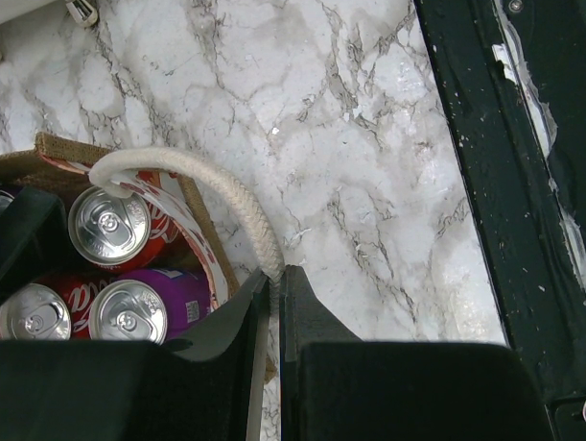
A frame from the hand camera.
the spot at pixel (174,280)-the spot at pixel (134,133) closer to camera: spot at pixel (174,280)
excess range of the spot at pixel (291,256) relative to the spot at pixel (156,348) (millimetres): 305
the spot at pixel (483,126) camera depth (millimetres): 323
viewer distance to the spot at pixel (318,103) (millimetres): 354
the spot at pixel (173,209) distance from lens (millimetres): 232
range the spot at pixel (156,348) to the spot at pixel (318,103) (millimetres): 344
distance from the spot at pixel (483,126) to the spot at pixel (134,133) (millimetres): 333
